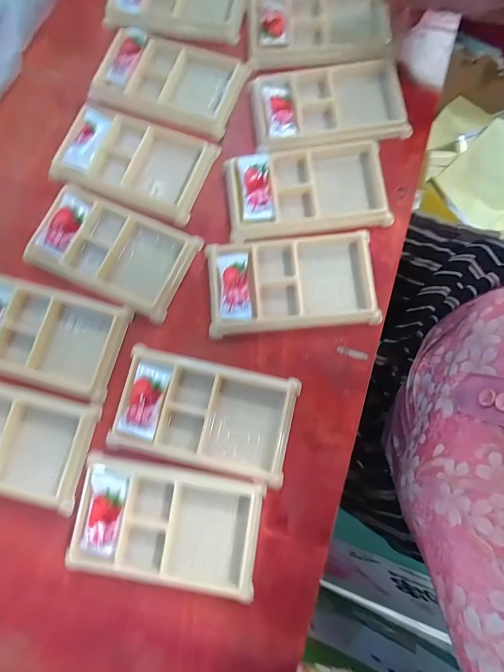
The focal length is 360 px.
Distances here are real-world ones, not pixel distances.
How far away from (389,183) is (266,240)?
123 mm

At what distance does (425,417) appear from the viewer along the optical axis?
12.22 inches

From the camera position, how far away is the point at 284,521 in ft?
0.880

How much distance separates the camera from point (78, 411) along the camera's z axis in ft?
0.941

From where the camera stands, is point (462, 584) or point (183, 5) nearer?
point (462, 584)

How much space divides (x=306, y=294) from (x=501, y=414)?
0.161 metres

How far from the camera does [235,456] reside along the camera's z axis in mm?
274

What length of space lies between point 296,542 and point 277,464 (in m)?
0.057

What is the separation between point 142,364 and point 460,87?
1.036m

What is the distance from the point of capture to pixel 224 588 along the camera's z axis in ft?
0.834

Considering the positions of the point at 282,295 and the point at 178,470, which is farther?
the point at 282,295

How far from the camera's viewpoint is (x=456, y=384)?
0.938 ft

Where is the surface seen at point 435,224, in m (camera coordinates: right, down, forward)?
(0.365, -0.222, 0.717)

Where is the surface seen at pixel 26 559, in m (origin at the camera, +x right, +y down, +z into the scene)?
(-0.173, 0.171, 0.277)

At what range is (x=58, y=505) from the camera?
27.4 cm

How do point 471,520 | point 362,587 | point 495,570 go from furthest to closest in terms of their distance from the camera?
point 362,587 > point 471,520 > point 495,570

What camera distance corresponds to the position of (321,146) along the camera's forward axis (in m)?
0.317

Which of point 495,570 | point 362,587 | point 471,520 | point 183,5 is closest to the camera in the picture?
point 495,570

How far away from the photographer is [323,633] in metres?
0.421

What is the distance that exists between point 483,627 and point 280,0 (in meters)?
0.516

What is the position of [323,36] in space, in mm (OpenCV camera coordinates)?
(72, -303, 366)

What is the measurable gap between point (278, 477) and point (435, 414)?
138 millimetres

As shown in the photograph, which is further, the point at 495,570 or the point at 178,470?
the point at 178,470
